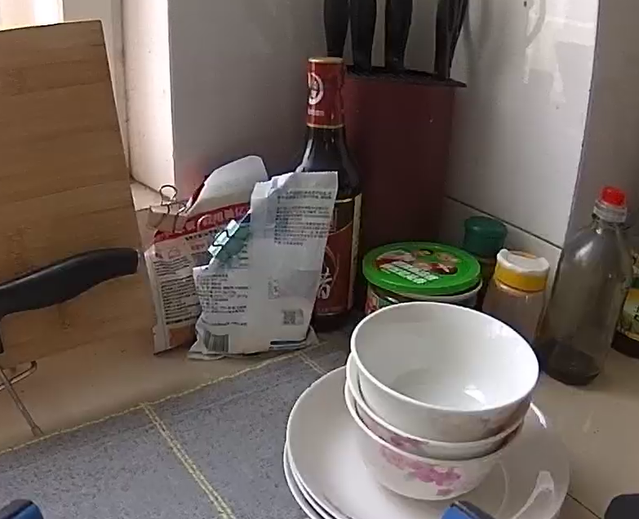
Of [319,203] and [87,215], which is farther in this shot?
[319,203]

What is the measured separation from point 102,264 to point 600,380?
43.9cm

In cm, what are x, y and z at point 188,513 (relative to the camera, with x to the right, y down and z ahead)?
(-7.9, 15.5, 34.1)

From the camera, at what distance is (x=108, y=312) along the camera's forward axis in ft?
1.40

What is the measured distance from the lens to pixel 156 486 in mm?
360

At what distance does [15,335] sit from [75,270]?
64 millimetres

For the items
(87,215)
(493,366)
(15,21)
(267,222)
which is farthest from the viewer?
(15,21)

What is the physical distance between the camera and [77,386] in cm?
45.4

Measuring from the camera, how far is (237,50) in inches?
20.92

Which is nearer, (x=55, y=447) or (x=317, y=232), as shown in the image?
(x=55, y=447)

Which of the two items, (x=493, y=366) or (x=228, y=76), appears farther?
(x=228, y=76)

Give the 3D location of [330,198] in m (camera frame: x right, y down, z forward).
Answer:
(0.009, -0.050, 0.493)

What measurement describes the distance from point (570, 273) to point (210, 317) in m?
0.30

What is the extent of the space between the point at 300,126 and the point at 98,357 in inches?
11.59

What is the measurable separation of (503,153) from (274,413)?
1.046ft

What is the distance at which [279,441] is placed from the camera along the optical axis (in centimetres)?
40.9

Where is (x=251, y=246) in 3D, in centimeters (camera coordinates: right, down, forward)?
(-5.4, -1.0, 48.7)

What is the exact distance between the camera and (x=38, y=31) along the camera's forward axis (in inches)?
15.85

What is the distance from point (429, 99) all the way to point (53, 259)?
0.35 meters

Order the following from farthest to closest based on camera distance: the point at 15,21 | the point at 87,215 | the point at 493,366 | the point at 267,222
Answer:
the point at 15,21
the point at 267,222
the point at 87,215
the point at 493,366

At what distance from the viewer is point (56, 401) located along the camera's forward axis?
43.3 cm

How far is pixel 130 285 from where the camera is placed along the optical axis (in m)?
0.43

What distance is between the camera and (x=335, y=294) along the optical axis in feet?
1.77
